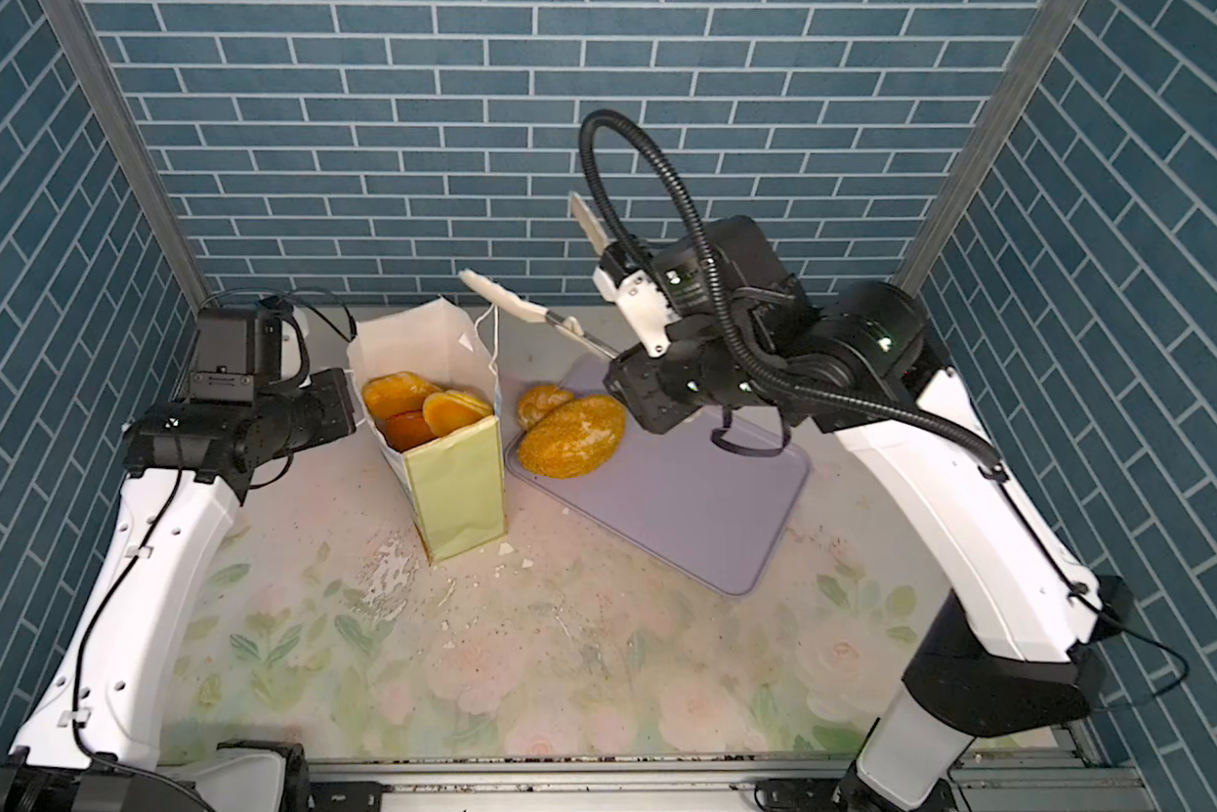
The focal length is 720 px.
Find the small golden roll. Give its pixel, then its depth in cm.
(534, 405), 104.4 cm
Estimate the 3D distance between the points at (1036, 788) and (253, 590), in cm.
93.9
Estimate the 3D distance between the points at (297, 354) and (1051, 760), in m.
0.936
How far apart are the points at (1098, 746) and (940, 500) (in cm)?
70.1
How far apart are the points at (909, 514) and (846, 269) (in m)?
0.877
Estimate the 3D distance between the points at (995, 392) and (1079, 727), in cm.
42.9
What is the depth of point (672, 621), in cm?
89.8
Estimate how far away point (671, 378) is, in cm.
54.8
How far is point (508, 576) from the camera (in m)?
0.937
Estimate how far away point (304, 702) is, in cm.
83.7
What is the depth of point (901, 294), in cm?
42.5
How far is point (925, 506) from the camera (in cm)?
42.7
